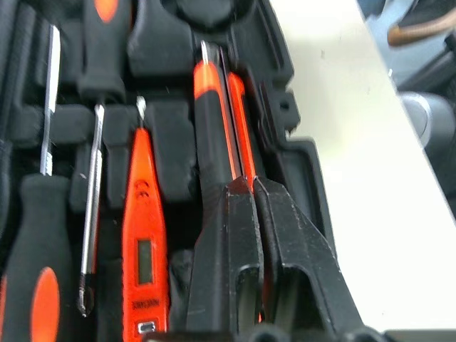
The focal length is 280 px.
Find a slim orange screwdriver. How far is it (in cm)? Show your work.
Location: (143, 236)
Edge pixels: (124, 219), (163, 219)
Span in the image = 163 - 124 = 39 px
Physical span ≈ 1.5 cm
Distance = focal length · physical span / span in the image = 280 · 1.5 / 39 = 10.8 cm
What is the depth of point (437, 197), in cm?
15.5
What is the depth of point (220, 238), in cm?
6.4
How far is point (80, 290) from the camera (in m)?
0.103
